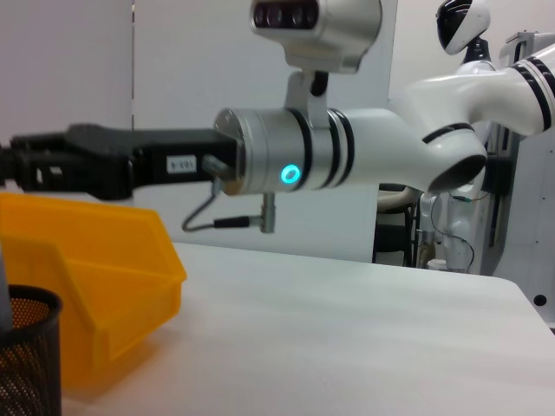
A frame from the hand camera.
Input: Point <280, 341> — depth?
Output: Approximately 20 inches
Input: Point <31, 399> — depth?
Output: Approximately 11 inches
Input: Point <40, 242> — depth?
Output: Approximately 15 inches
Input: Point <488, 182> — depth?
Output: Approximately 74 inches
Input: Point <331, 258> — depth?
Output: Approximately 32 inches
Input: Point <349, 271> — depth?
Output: Approximately 30 inches
